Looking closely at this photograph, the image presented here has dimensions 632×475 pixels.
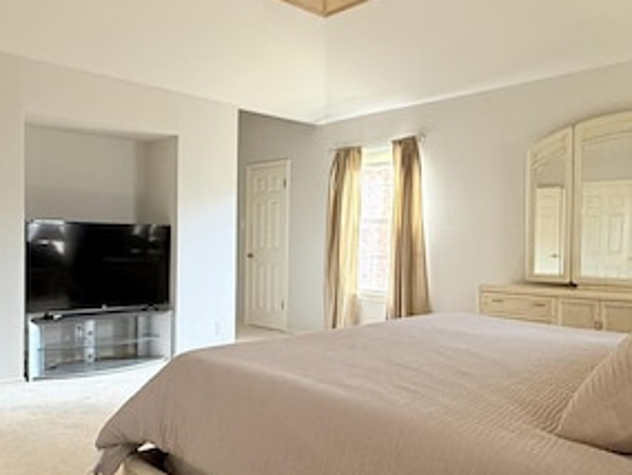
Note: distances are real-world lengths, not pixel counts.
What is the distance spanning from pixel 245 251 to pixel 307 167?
1.46 metres

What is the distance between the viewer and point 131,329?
17.8 ft

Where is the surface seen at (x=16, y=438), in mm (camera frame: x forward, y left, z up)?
(3176, 1608, -1083)

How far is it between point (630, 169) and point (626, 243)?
503 mm

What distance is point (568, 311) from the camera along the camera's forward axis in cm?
410

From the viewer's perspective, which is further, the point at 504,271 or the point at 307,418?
the point at 504,271

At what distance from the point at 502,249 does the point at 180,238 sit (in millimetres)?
2789

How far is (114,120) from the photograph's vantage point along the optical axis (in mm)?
4932

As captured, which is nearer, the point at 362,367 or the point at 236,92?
the point at 362,367

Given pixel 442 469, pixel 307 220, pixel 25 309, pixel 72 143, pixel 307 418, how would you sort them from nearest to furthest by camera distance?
1. pixel 442 469
2. pixel 307 418
3. pixel 25 309
4. pixel 72 143
5. pixel 307 220

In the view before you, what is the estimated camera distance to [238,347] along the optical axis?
2171 millimetres

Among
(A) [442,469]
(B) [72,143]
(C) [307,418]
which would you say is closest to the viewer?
(A) [442,469]

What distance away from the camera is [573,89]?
4.52 metres

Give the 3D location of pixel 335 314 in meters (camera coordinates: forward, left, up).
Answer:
(6.13, -0.20, -0.80)

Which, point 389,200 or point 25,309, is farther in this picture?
point 389,200

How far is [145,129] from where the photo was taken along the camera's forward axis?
5189 millimetres

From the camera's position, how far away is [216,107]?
5615 millimetres

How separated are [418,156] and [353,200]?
91 centimetres

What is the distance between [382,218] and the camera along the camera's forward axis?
608 centimetres

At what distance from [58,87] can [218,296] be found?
227cm

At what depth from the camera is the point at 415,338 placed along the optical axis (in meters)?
2.47

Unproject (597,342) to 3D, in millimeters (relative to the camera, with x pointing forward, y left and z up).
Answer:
(2464, -1164, -439)

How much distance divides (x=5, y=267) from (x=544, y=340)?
12.2ft
